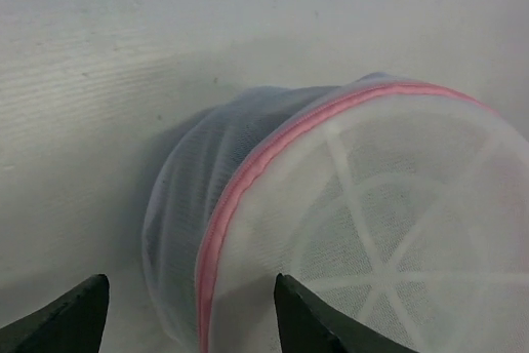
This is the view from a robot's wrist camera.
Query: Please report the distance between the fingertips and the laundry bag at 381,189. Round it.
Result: roughly 8 cm
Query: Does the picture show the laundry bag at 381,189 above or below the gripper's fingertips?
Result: above
